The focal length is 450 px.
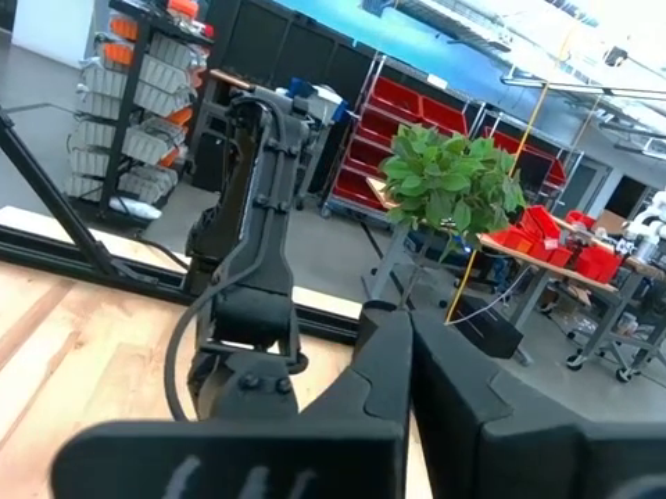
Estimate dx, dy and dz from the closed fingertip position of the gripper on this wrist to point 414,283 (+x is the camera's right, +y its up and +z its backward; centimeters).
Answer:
(57.4, -22.7, -312.4)

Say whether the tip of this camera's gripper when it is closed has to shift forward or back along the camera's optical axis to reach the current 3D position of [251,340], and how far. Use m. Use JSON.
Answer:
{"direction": "forward", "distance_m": 0.249}

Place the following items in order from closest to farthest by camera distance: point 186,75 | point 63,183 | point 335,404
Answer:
1. point 335,404
2. point 186,75
3. point 63,183

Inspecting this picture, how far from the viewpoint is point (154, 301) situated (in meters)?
0.698

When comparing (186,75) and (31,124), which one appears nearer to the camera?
(186,75)

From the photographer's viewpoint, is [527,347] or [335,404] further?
[527,347]

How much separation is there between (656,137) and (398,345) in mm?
6002

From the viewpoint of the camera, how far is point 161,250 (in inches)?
32.95

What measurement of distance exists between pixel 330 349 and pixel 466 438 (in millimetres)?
703

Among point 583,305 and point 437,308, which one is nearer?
point 437,308

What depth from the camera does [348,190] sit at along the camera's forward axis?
4.322 meters

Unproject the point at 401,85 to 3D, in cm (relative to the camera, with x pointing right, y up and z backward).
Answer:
(65.0, 154.2, -419.4)

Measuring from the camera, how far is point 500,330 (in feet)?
9.356

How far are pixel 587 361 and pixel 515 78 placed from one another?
301.9 cm

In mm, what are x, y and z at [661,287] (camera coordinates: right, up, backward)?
(2342, -272, -3045)

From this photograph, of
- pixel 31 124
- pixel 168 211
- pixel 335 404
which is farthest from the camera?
pixel 31 124

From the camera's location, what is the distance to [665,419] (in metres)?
2.948

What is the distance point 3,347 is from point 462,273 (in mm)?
3631

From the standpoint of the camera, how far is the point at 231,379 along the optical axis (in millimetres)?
302

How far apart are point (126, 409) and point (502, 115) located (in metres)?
4.749

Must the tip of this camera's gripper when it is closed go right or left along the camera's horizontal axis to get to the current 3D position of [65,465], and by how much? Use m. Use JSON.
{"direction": "left", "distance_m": 0.039}

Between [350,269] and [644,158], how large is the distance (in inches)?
151.81

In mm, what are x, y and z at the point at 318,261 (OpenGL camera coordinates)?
(-100, -86, -3297)

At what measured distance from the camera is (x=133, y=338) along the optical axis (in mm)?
608

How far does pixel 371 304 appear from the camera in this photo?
30.02 inches

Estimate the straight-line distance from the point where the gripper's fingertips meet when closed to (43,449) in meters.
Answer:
0.455

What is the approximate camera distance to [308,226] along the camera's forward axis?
153.93 inches
